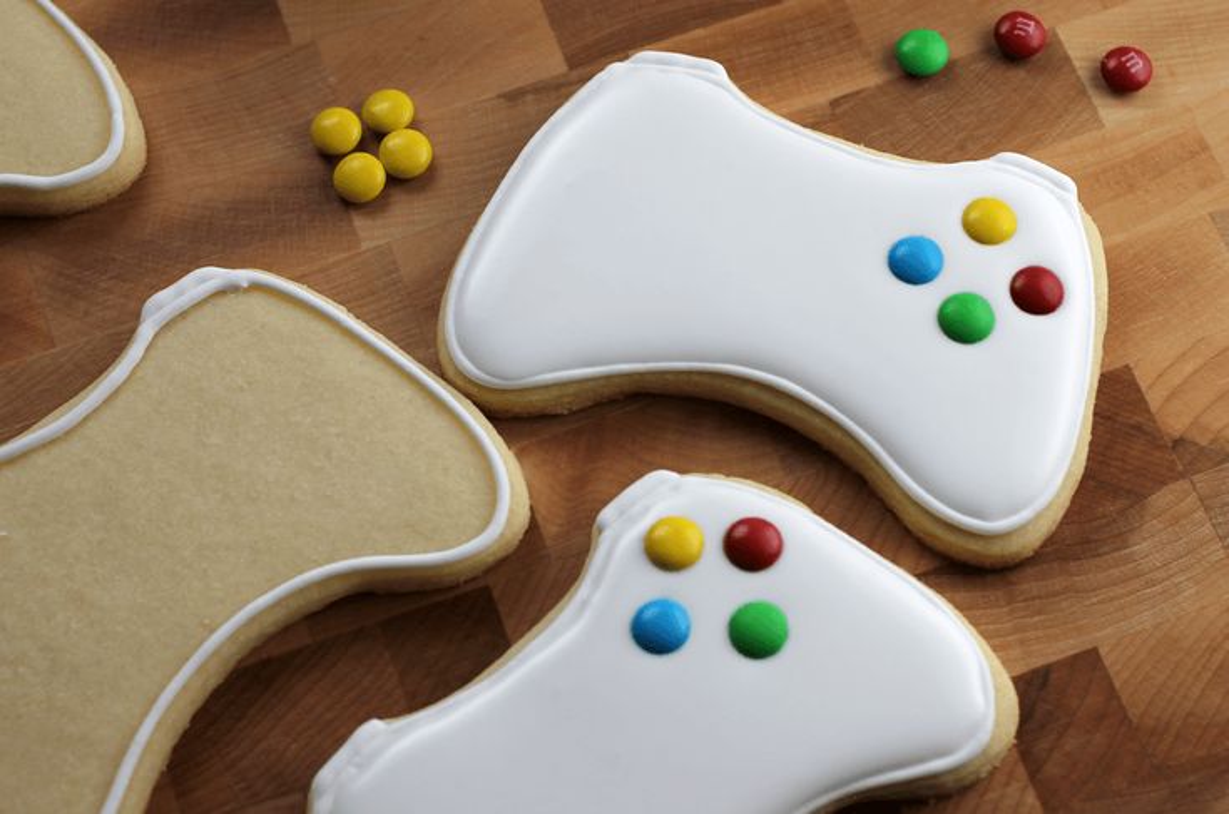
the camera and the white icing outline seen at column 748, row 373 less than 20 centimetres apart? No
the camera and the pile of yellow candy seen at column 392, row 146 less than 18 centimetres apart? No
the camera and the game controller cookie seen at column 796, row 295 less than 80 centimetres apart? Yes
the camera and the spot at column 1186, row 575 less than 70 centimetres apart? Yes
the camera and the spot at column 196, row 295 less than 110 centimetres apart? Yes
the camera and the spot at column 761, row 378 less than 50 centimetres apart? Yes
